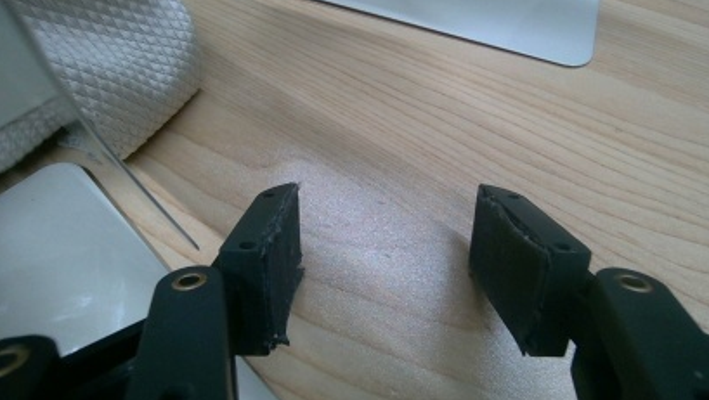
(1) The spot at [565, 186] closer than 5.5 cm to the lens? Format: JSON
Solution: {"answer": false}
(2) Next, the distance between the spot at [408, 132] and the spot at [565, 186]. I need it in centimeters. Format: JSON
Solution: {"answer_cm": 5.4}
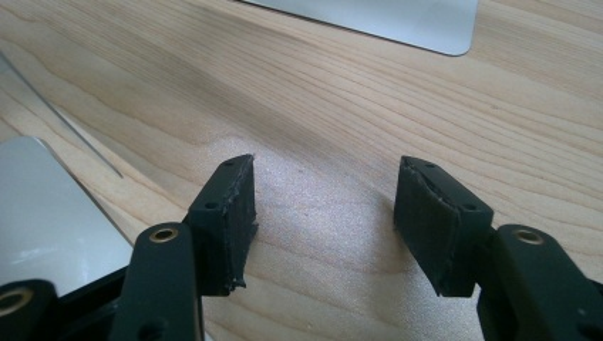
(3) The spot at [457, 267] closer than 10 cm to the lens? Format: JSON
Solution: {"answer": true}
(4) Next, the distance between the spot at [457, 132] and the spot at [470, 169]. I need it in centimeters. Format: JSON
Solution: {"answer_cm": 1.7}
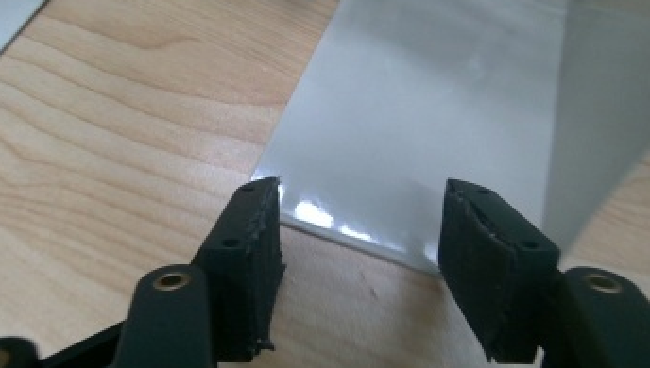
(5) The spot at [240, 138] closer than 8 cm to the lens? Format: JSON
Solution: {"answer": false}
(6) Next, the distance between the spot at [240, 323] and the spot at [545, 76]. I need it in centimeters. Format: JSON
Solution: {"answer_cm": 14.1}
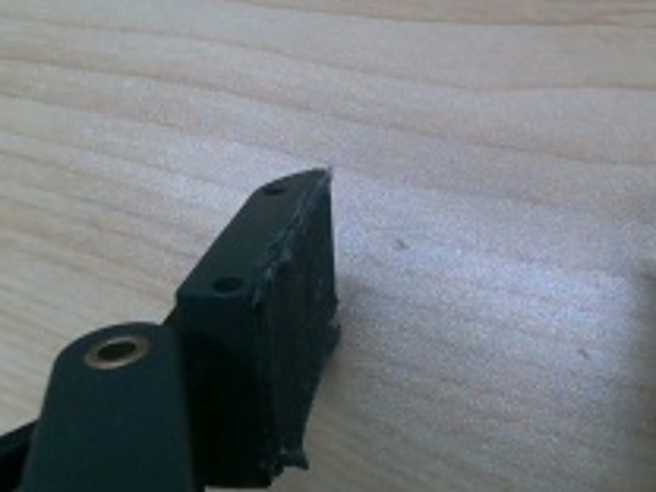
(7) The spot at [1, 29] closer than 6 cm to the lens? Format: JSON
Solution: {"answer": false}
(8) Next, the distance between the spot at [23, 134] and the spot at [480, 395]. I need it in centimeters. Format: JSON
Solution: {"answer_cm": 9.5}
